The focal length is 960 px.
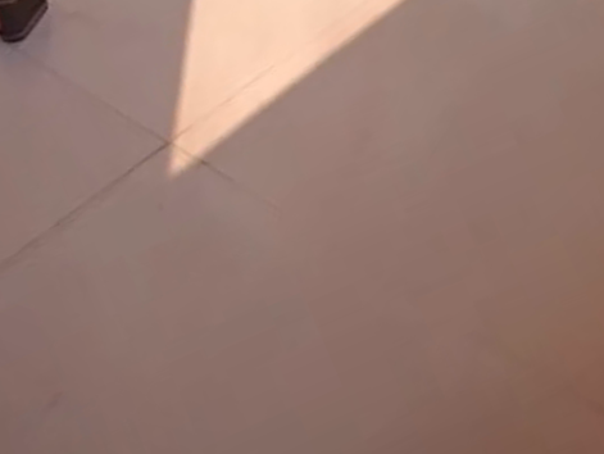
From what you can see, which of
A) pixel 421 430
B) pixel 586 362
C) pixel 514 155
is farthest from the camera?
pixel 514 155

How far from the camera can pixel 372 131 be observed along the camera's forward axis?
3.882 ft

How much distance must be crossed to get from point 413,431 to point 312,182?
33.1 centimetres

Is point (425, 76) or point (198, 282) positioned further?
point (425, 76)

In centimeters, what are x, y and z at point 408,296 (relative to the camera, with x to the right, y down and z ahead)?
(11.2, 7.4, 102.9)

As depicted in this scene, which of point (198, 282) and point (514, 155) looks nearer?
point (198, 282)

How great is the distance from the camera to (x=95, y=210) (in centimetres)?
105.1

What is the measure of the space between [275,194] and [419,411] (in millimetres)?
304

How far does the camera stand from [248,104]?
3.865 ft

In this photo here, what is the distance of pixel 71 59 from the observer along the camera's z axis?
1.197 meters

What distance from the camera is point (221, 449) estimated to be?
2.935 ft

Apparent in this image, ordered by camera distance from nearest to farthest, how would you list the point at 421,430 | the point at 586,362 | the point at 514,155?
the point at 421,430, the point at 586,362, the point at 514,155

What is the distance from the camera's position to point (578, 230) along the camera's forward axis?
3.727 ft

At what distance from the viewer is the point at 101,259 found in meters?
1.018

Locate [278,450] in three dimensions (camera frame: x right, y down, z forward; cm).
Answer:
(-2.1, 20.4, 89.0)

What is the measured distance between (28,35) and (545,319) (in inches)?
28.24

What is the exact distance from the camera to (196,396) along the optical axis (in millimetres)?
932

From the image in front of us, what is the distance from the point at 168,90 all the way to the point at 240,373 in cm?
39.4

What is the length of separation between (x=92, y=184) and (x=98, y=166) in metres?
0.028

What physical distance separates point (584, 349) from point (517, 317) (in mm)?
73

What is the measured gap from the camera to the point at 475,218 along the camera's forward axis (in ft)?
3.692

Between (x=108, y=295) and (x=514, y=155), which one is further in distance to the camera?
(x=514, y=155)

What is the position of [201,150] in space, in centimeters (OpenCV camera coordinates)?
(-11.7, -8.9, 112.4)
